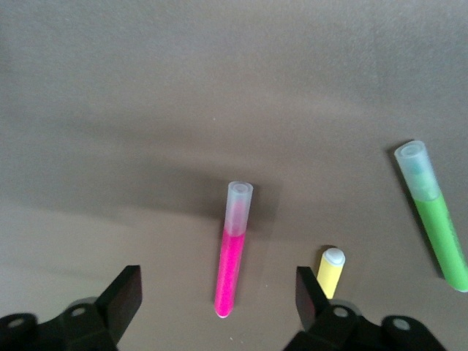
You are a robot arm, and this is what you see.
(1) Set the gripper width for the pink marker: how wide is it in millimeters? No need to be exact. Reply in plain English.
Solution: Around 16 mm across.
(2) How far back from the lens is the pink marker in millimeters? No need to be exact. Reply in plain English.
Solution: Close to 202 mm.
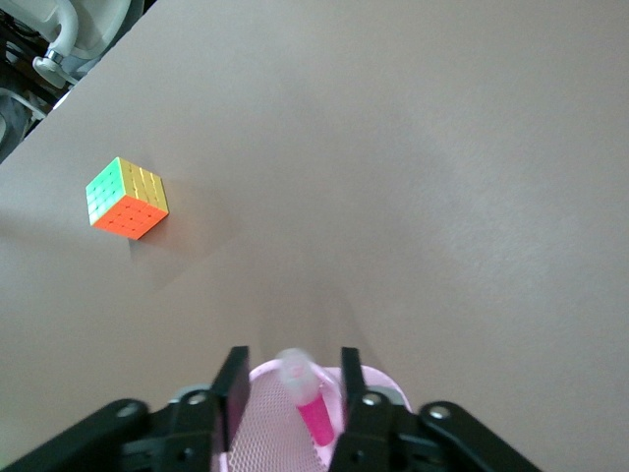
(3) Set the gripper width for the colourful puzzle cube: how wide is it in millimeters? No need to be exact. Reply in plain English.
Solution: Around 90 mm across.
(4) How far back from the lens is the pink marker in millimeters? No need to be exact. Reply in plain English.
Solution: Close to 214 mm.
